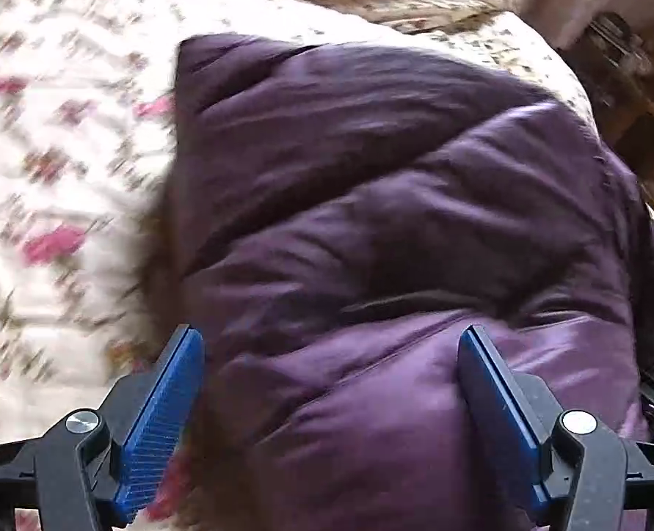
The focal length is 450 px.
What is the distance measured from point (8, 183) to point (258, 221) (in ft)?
0.425

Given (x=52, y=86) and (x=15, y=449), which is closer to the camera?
(x=15, y=449)

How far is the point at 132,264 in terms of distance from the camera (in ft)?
0.578

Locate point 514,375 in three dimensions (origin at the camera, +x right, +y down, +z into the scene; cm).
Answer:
(4.1, 2.5, 9.3)

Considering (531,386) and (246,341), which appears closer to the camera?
(531,386)

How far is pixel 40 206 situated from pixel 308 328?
137 millimetres

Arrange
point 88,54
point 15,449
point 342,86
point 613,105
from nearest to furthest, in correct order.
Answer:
point 15,449 → point 342,86 → point 88,54 → point 613,105

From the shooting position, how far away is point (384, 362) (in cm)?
11.6

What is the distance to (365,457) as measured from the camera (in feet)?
0.327

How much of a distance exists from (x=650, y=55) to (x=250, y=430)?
218.2 centimetres

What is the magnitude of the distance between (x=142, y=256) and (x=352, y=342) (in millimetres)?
105

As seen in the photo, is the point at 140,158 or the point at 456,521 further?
the point at 140,158

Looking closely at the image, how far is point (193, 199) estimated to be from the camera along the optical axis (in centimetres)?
15.5

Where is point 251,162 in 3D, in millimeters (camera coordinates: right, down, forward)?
(-26, -35, 150)

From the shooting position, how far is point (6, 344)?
0.432 feet

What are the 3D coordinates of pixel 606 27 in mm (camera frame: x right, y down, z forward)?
(1153, -942, 1399)

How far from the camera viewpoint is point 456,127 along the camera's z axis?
14.9 centimetres

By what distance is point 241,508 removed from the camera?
0.133m

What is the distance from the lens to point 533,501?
65mm

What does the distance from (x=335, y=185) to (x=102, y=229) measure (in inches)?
4.19

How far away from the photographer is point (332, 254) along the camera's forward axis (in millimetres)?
133

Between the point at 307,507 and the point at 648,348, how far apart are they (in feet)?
0.628

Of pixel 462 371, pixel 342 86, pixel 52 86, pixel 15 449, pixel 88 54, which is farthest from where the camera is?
pixel 88 54
